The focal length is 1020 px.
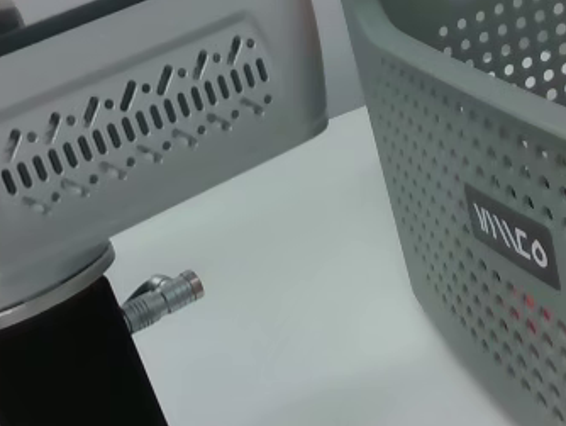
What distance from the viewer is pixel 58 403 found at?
0.843ft

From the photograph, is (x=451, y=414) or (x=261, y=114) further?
(x=451, y=414)

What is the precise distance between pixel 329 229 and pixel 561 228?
30.5 cm

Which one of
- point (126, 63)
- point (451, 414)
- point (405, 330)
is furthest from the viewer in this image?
point (405, 330)

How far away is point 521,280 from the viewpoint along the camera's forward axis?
347mm

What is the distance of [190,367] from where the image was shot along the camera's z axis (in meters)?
0.511

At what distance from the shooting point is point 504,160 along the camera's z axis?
1.063 feet

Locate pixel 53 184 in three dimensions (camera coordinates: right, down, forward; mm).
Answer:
(-54, -7, 237)

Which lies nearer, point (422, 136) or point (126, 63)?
point (126, 63)

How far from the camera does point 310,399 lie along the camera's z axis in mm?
462

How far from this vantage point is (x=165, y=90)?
244 millimetres

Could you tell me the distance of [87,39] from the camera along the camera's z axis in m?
0.233

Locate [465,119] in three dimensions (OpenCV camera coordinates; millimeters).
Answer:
(60, -31, 342)

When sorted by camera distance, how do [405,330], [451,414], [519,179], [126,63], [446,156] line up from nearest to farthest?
1. [126,63]
2. [519,179]
3. [446,156]
4. [451,414]
5. [405,330]

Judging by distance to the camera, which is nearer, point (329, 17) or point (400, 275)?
point (400, 275)

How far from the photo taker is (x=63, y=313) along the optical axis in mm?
252

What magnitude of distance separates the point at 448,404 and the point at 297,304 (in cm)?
12.4

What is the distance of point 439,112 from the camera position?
1.193ft

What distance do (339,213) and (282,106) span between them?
1.194ft

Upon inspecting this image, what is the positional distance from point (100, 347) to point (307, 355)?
245mm

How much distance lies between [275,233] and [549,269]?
30.8 centimetres

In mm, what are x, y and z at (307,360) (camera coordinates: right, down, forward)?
(12, 71, 490)

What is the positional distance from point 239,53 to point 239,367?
274 millimetres
